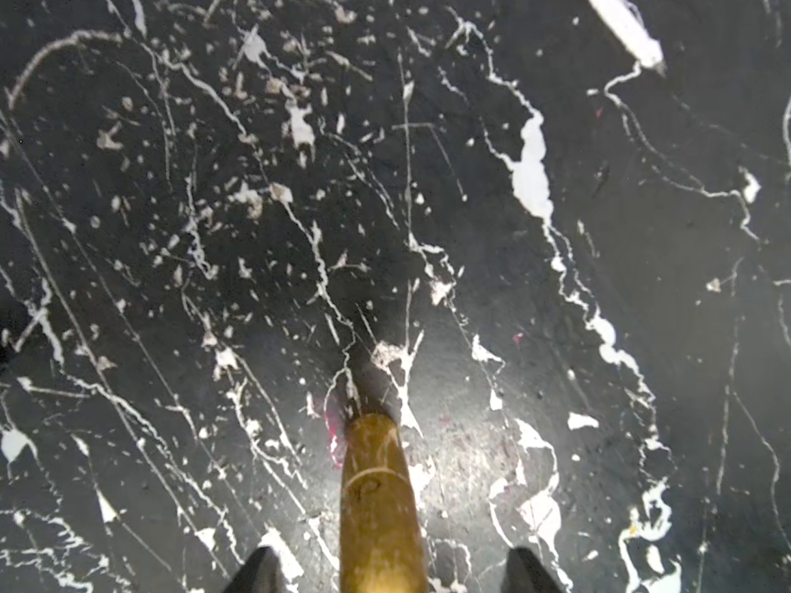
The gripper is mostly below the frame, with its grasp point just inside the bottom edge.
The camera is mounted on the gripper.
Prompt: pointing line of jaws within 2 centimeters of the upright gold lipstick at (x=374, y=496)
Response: Yes.

